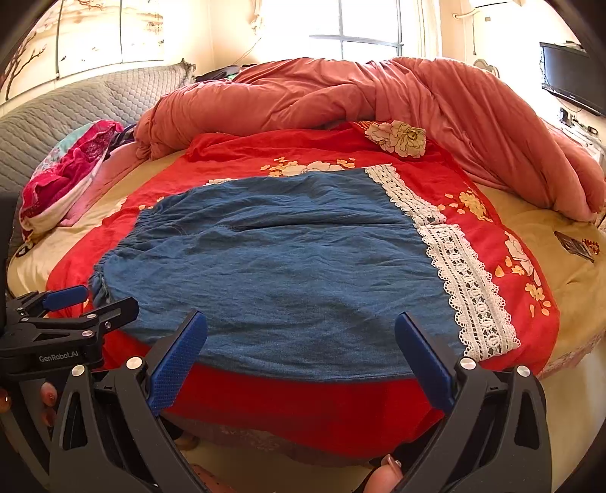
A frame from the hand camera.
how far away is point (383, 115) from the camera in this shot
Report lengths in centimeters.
54.2
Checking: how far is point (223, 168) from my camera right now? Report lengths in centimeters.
53.9
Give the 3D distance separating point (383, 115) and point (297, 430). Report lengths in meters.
0.698
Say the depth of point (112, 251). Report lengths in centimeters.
26.2
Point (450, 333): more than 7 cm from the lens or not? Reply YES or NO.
YES
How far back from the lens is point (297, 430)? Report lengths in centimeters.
16.9
